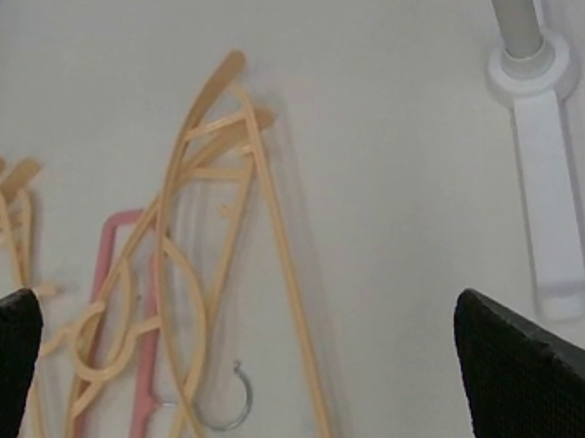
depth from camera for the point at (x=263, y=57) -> Roughly 62.3 cm.
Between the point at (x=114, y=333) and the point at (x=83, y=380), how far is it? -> Roughly 4.5 cm.
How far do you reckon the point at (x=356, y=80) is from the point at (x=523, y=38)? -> Roughly 15.4 cm.
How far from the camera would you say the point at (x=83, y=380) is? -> Roughly 55.0 cm.
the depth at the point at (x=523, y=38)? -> Roughly 45.8 cm.
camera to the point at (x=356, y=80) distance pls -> Roughly 57.3 cm.
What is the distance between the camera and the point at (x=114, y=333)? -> Roughly 56.6 cm.
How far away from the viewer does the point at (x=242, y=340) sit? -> Roughly 52.0 cm.
